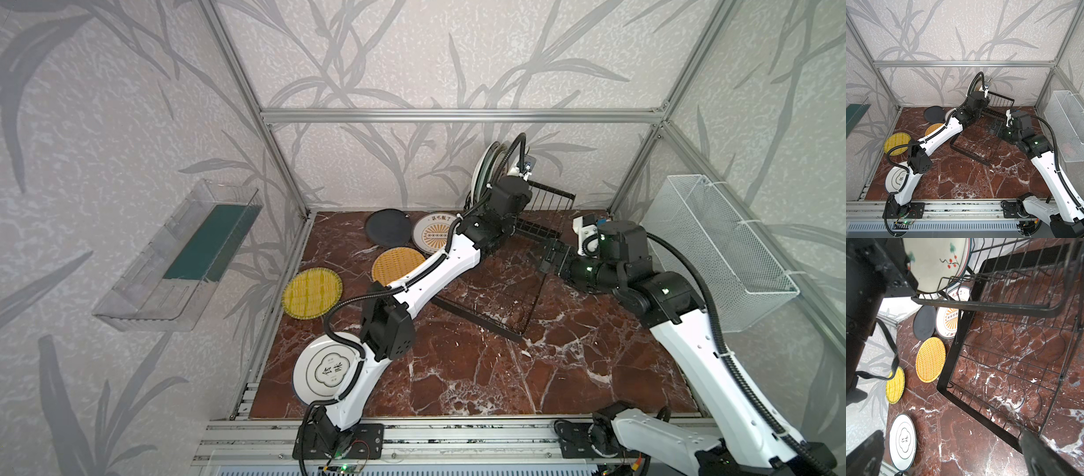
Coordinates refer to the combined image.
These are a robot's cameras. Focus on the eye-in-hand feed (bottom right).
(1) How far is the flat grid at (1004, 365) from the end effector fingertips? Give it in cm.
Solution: About 33.4 cm from the flat grid at (1004, 365).
